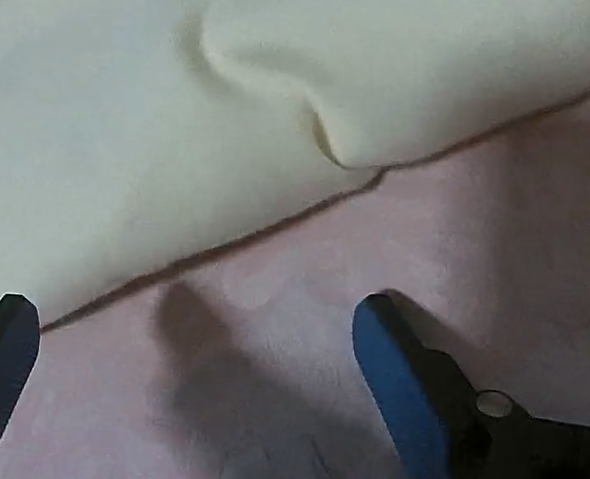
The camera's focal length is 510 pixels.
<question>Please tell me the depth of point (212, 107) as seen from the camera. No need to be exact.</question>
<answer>About 12 cm.</answer>
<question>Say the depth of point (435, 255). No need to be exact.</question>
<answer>About 13 cm.</answer>
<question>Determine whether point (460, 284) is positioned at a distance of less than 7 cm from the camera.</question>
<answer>No.</answer>
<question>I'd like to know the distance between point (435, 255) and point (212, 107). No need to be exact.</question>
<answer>About 7 cm.</answer>
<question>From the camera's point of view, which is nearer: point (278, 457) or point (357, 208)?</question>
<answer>Point (278, 457).</answer>
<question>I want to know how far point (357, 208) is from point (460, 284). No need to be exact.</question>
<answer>About 4 cm.</answer>
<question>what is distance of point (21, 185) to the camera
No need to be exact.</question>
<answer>About 15 cm.</answer>
